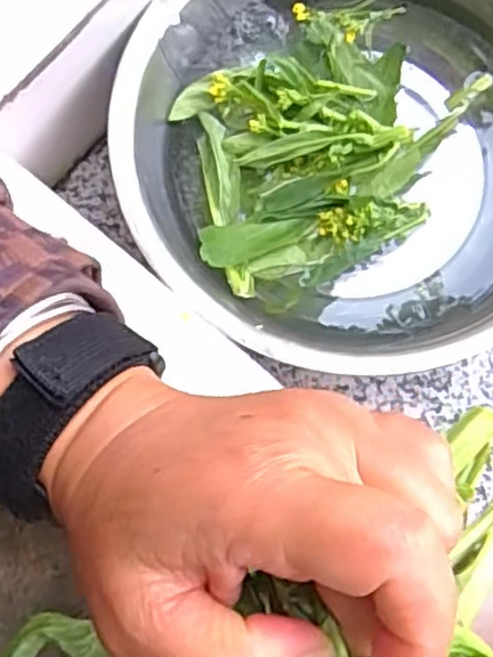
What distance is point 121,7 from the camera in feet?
1.68

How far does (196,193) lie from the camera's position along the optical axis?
1.898ft

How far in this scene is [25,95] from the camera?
1.667 feet

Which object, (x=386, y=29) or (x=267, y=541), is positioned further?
(x=386, y=29)

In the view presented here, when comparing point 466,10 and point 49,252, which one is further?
point 466,10

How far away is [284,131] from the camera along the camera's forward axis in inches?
22.51

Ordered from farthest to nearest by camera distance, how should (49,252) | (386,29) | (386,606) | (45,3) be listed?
(386,29) → (45,3) → (49,252) → (386,606)

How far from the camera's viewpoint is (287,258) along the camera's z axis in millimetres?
561

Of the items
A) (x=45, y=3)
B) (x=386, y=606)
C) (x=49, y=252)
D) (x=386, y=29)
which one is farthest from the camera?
(x=386, y=29)

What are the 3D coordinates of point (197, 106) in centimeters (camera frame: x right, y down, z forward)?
(-4.0, -18.5, 59.0)

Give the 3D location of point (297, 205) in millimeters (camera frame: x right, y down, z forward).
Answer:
(40, -96, 555)

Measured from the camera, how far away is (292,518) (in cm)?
16.0

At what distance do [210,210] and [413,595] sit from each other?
457 mm

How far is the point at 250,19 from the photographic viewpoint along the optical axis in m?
0.60

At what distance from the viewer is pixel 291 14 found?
1.967ft

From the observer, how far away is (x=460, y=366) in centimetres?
59.4

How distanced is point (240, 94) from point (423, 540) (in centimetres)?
48.0

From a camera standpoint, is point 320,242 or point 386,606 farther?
point 320,242

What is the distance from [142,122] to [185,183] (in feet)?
0.20

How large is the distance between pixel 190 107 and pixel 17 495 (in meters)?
0.44

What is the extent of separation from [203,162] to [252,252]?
0.295ft

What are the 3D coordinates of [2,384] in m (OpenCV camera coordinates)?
(-0.070, 0.016, 0.215)
